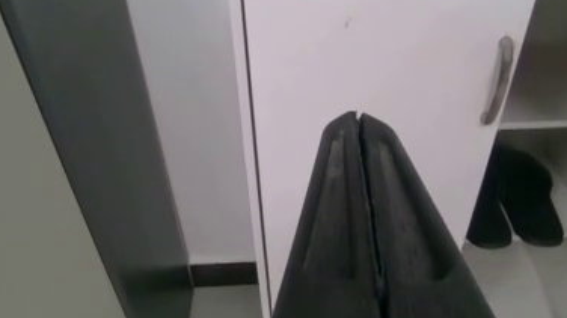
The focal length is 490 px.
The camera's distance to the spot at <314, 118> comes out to 21.7 inches.
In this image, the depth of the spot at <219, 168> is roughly 36.1 inches.
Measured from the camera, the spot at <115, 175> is 26.5 inches away.
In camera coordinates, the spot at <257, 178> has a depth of 24.1 inches.
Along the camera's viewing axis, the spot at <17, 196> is 22.4 inches out.
